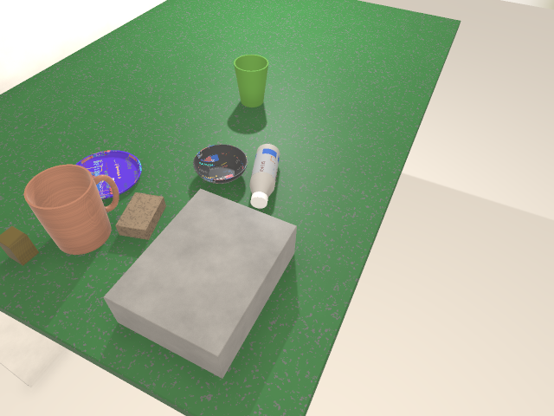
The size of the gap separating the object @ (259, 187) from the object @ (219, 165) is 13 millimetres.
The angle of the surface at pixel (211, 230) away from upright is 90°.
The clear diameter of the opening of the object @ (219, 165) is 101 millimetres.
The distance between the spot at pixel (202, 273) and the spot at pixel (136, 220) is 194 millimetres.
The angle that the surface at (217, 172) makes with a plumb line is 90°.
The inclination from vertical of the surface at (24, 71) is 0°.
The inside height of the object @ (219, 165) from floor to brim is 31 millimetres.
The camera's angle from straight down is 43°.
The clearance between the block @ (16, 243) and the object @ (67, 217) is 26 millimetres.
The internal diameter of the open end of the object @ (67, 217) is 90 millimetres.
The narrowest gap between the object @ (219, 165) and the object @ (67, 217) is 142 millimetres.
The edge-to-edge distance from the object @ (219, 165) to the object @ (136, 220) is 78 millimetres.
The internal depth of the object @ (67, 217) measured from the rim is 113 millimetres.
